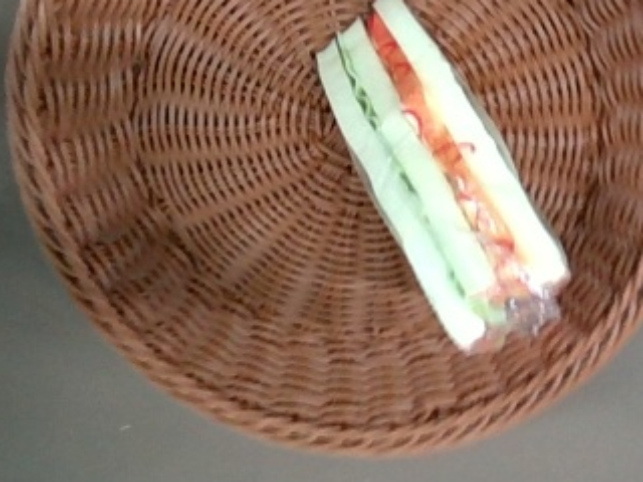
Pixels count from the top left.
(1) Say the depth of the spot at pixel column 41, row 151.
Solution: The spot at pixel column 41, row 151 sits about 0.346 metres away.
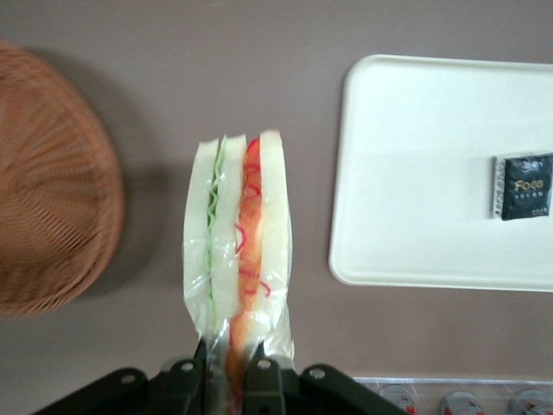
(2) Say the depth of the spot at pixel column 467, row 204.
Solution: The spot at pixel column 467, row 204 sits about 0.401 metres away.
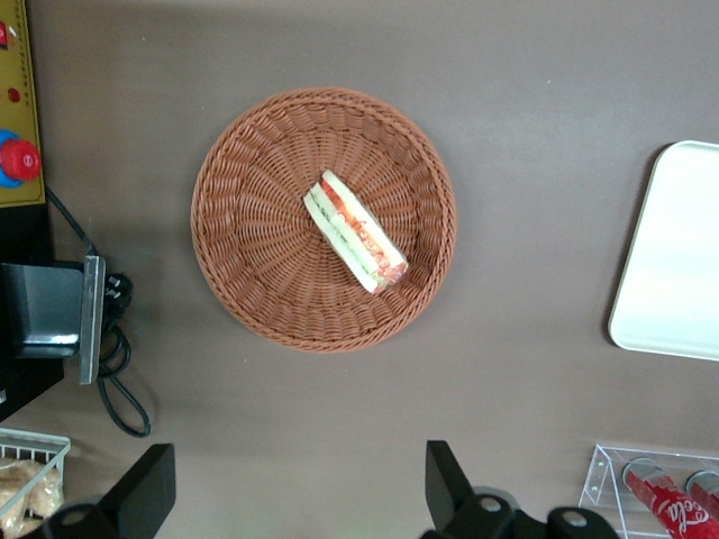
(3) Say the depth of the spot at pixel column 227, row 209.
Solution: The spot at pixel column 227, row 209 sits about 0.511 metres away.
